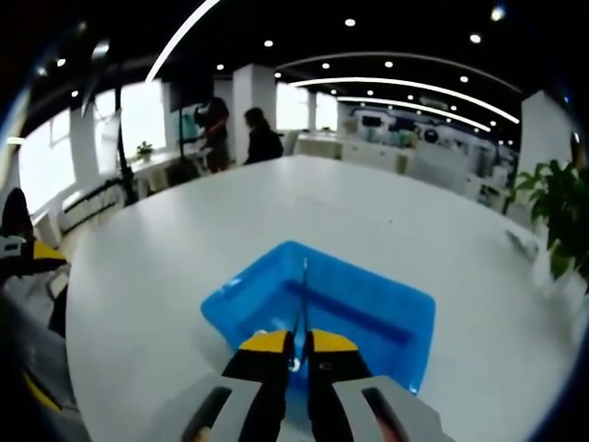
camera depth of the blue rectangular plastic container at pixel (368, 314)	0.182 m
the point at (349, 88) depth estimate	4.385 m
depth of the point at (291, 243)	0.212 m
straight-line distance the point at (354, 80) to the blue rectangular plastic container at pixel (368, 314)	5.200 m
